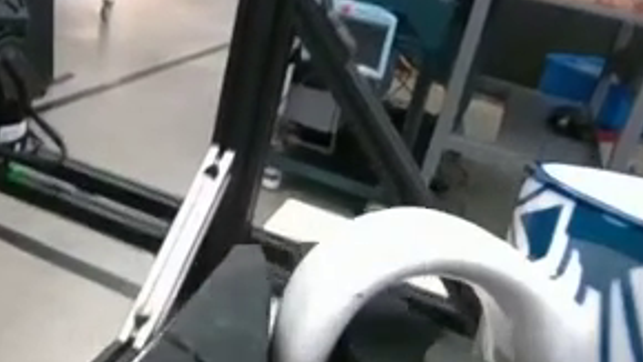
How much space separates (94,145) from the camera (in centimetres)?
263.9

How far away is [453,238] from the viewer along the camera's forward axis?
0.091 m

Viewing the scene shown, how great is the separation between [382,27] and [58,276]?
49.17 inches

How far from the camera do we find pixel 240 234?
54.6 cm

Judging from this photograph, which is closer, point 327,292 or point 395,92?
point 327,292

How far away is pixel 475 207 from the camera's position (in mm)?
2845

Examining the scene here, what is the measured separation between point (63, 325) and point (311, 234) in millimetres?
1283

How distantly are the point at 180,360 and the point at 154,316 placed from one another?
42.0cm

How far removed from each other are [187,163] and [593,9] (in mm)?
1430

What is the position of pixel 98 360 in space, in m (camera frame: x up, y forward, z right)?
(-0.111, 0.432, -0.138)

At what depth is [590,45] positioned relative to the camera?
3509 mm

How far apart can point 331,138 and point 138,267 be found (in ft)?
3.183

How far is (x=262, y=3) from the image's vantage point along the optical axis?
0.470 meters

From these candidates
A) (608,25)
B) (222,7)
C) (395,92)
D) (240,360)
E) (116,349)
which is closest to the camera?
(240,360)

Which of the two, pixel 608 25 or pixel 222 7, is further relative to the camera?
pixel 222 7

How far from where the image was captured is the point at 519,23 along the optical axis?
3.484 metres

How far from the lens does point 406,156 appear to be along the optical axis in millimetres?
502

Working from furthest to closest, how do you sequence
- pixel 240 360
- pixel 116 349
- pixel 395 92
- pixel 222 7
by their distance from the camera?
1. pixel 222 7
2. pixel 395 92
3. pixel 116 349
4. pixel 240 360

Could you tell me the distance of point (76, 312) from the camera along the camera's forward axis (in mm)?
1773

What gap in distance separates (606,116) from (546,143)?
1.550ft

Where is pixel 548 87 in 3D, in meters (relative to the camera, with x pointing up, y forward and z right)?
(0.426, 3.457, 1.005)

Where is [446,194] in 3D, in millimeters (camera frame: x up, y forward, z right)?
(-49, 2921, 469)

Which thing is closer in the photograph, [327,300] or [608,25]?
[327,300]
